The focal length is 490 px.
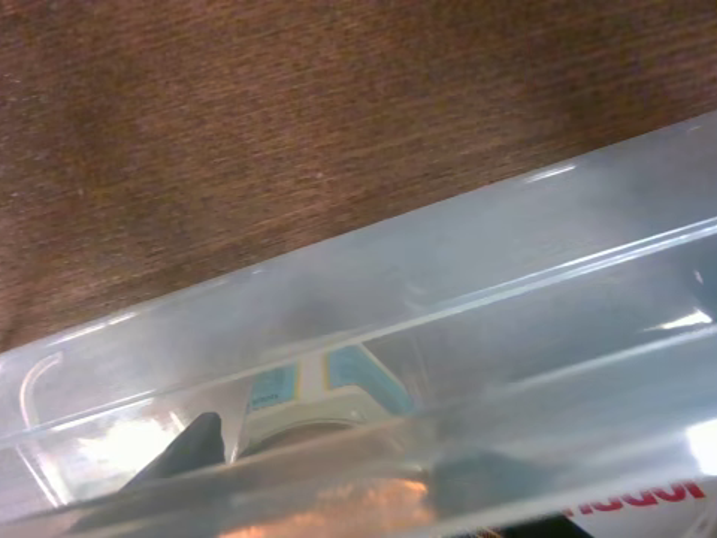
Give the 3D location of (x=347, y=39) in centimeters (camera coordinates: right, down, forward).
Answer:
(-0.3, -5.5, 11.5)

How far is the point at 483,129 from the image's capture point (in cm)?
12.3

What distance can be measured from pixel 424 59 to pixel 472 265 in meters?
0.05

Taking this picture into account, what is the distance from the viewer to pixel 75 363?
0.15 m

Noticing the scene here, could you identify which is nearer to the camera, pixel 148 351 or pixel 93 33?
pixel 93 33

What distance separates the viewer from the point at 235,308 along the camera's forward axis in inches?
5.37

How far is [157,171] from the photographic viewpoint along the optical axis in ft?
0.41

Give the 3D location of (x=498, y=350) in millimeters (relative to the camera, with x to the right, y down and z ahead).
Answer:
(38, 22, 133)

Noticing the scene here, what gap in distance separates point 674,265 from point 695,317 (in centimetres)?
1.5

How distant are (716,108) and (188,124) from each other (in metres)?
0.13

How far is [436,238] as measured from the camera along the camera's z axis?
0.417 ft

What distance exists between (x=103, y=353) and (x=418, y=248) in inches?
3.94

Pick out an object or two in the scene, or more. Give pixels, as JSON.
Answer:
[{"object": "bottle", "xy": [321, 392]}]

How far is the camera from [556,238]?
0.407 feet

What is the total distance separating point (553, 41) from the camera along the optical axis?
11.6 cm

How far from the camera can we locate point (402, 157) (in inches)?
4.90

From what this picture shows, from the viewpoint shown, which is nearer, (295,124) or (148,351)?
(295,124)
